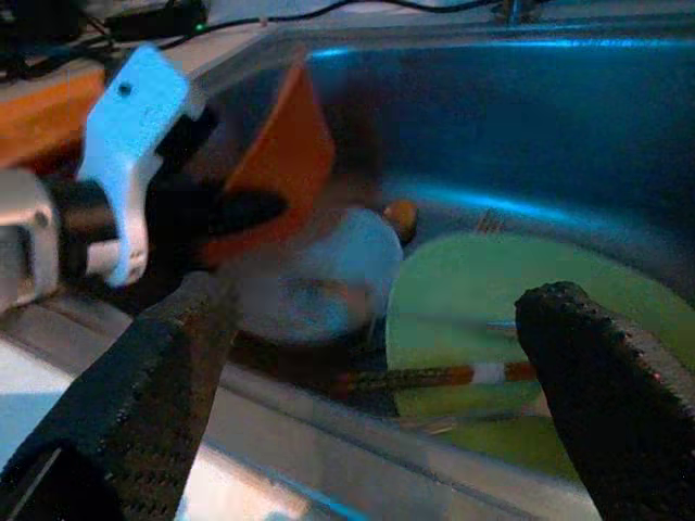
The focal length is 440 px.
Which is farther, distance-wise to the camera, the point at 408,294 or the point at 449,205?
the point at 449,205

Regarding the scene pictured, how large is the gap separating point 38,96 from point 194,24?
237mm

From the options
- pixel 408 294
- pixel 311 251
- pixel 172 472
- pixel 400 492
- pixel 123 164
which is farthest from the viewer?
pixel 311 251

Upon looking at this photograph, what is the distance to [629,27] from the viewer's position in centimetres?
33.6

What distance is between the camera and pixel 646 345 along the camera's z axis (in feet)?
0.229

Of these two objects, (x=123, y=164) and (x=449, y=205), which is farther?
(x=449, y=205)

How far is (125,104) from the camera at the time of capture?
198 mm

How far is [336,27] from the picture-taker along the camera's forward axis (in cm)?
47.6

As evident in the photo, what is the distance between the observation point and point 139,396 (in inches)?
2.44

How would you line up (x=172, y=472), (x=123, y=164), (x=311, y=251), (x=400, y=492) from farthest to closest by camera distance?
1. (x=311, y=251)
2. (x=123, y=164)
3. (x=400, y=492)
4. (x=172, y=472)

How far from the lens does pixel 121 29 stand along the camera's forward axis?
597 mm

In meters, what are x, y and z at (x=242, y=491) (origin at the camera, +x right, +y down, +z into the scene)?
(-0.032, 0.070, 0.129)

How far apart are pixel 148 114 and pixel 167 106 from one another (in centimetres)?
1.0

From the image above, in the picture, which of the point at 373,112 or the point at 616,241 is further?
the point at 373,112

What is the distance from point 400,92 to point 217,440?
1.248 ft

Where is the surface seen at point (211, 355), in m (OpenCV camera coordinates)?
(-0.028, 0.020, 0.087)

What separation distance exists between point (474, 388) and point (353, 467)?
0.202m

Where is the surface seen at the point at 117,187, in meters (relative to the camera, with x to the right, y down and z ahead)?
(-0.108, -0.032, 0.201)

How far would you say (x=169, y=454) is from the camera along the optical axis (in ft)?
0.231

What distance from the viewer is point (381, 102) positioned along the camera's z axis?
449 millimetres

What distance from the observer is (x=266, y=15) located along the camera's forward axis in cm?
54.6

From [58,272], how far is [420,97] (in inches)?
13.70

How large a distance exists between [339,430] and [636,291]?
0.924 feet
